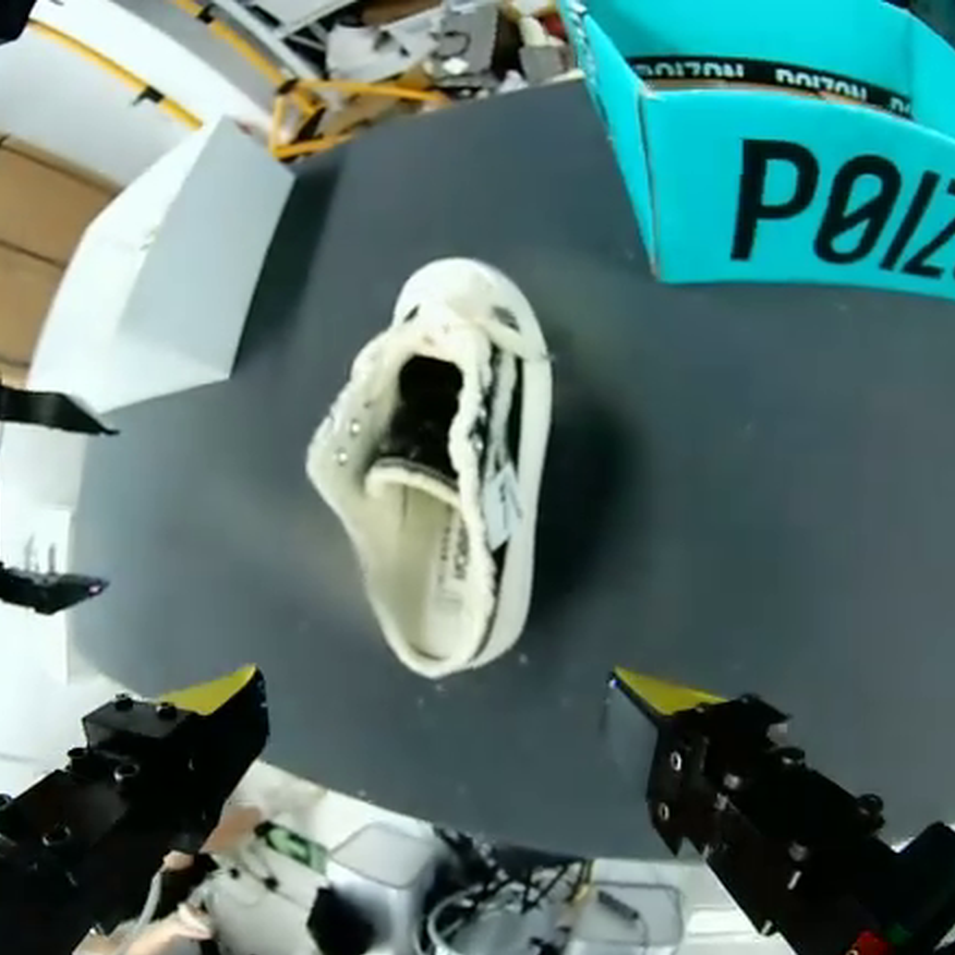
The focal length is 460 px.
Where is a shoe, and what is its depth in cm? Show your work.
Position in the image: (426, 456)
Opposite edges: (308, 452), (540, 479)
Size in the image = √((540 − 308)² + (479 − 452)²) = 234 px
True size ≈ 12.9 cm
Distance from the camera = focal length × true size ÷ size in the image = 460 × 12.9 ÷ 234 = 25.4 cm
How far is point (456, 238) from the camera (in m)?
0.328
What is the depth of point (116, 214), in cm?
45.3
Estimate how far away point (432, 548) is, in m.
0.272
